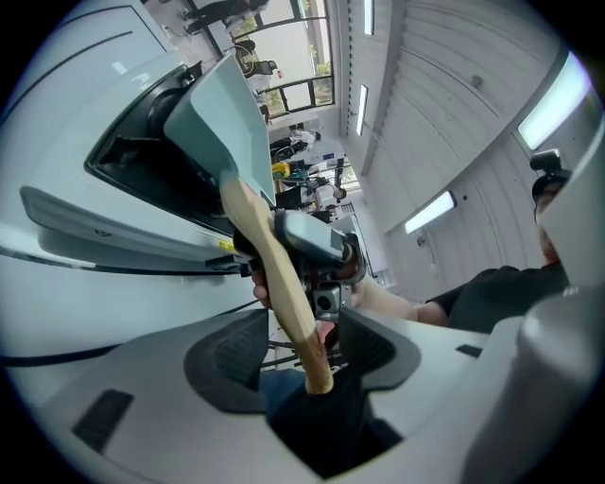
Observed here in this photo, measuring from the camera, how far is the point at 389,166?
259.7cm

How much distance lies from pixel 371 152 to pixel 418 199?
1787 mm

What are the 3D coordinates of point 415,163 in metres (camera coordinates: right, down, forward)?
(1.861, -1.309, 1.839)

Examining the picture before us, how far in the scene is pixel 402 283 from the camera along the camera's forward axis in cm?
318.8

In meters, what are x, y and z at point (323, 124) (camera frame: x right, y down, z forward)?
(0.623, -3.616, 3.650)

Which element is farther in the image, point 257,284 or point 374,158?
point 374,158

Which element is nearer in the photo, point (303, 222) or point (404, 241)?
point (303, 222)

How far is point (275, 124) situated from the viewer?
3.312 m

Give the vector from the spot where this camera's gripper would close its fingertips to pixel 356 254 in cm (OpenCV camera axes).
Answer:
(6.0, -3.6, 6.6)

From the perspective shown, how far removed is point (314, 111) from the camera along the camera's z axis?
3.244 metres

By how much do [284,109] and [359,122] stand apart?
2297mm

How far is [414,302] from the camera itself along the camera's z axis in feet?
8.985

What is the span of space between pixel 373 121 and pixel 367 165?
1336 millimetres

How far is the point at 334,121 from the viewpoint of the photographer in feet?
11.759

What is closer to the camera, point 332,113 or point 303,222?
point 303,222

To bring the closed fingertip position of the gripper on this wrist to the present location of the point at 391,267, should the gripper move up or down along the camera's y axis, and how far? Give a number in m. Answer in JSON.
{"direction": "down", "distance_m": 0.634}

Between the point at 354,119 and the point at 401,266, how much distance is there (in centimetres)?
417.9

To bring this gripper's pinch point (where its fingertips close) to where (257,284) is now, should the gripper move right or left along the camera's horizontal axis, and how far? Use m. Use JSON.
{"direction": "left", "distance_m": 0.060}

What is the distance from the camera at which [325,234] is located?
0.414 ft

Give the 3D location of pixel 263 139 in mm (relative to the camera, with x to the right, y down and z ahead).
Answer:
(-73, -186, 222)

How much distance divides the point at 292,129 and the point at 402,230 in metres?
3.854

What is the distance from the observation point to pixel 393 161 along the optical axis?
2411 millimetres

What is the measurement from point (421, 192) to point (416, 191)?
0.130m

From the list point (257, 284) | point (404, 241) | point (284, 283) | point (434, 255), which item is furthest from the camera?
point (404, 241)

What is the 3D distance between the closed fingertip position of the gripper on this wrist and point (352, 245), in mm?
98

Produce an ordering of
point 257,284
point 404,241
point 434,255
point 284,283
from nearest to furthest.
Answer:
1. point 284,283
2. point 257,284
3. point 434,255
4. point 404,241

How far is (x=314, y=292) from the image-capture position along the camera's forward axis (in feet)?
0.567
